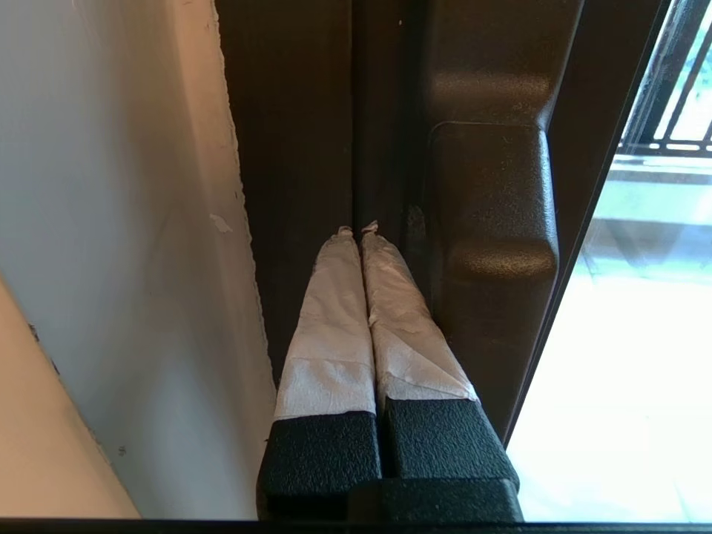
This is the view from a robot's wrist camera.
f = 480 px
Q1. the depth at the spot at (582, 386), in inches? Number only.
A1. 56.0

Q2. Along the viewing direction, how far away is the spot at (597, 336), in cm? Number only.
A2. 154.1

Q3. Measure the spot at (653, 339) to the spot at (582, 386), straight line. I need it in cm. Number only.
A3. 29.6

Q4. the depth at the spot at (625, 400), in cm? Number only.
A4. 137.9

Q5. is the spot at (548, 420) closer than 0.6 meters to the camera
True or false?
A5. False

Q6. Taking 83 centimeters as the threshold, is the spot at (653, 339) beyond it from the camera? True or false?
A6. True

